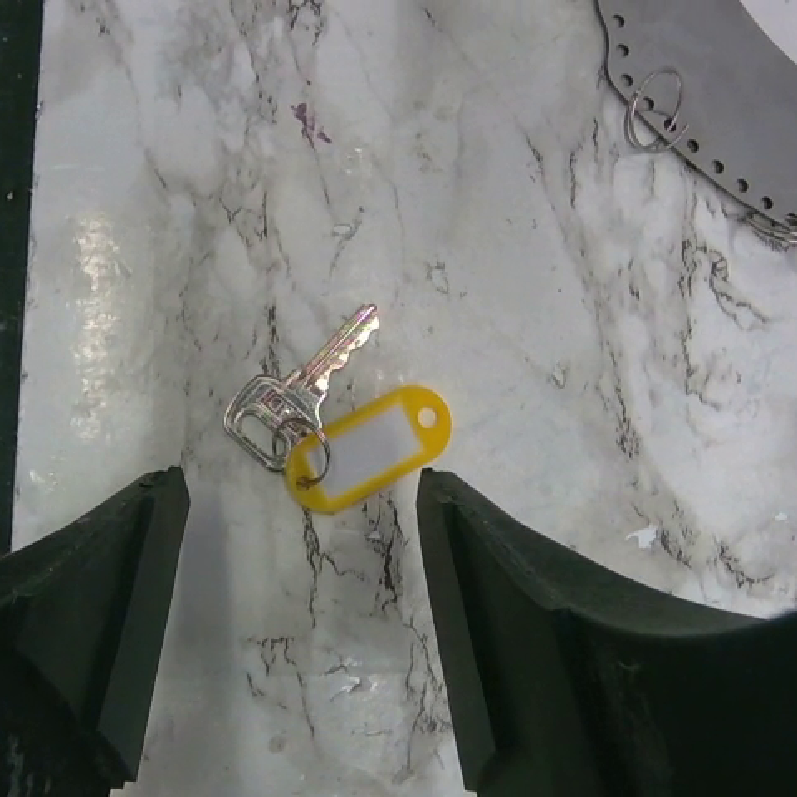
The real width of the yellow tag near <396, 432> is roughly twenty-two millimetres.
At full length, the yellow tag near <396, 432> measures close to forty-nine millimetres.
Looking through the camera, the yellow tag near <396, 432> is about one hundred seventy-nine millimetres away.
